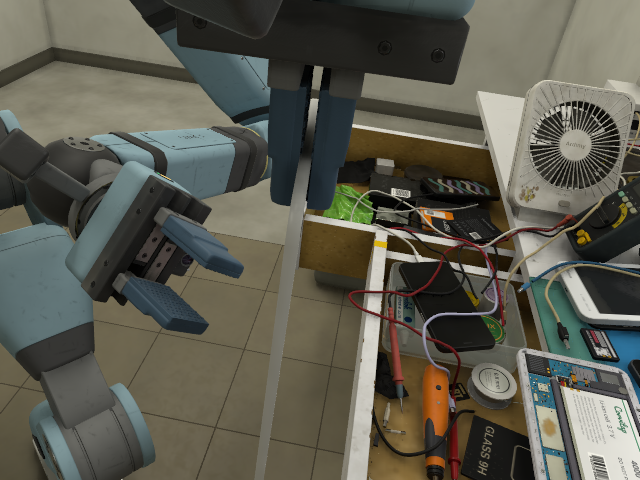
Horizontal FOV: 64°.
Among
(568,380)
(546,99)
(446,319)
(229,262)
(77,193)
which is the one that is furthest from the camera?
(546,99)

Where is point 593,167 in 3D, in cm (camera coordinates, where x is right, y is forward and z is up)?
(39.2, 73.2, 10.4)

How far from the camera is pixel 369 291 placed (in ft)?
2.037

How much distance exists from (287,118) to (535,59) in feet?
9.713

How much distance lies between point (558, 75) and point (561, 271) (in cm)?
237.2

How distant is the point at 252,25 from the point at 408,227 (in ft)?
2.501

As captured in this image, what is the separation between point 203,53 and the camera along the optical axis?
0.627m

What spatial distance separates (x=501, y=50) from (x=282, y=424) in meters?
2.338

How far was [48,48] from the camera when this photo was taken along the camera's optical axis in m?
3.102

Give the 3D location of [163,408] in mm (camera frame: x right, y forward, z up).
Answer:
(-397, 1298, -428)

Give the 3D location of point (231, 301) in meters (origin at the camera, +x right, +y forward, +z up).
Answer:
(-0.283, 1.634, -0.197)

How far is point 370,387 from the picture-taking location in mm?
510

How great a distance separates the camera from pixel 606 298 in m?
0.596

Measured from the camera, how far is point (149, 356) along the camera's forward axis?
4.672 feet

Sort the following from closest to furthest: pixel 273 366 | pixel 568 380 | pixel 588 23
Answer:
pixel 273 366, pixel 568 380, pixel 588 23

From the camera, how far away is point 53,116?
255.1 centimetres

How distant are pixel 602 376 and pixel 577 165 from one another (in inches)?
13.46

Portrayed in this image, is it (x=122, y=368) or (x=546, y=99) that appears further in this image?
(x=122, y=368)

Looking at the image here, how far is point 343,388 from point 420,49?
1327 mm

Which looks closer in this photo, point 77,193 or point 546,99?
point 77,193

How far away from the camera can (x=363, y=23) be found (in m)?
0.164

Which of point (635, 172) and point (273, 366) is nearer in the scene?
point (273, 366)

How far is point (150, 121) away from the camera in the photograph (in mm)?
2623
